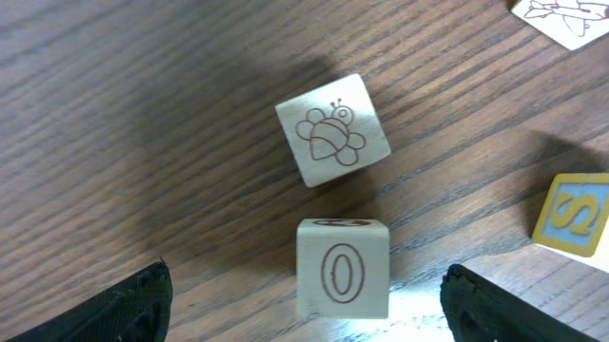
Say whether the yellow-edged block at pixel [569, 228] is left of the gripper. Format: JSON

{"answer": false}

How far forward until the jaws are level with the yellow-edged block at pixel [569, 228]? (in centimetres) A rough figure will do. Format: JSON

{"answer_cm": 2}

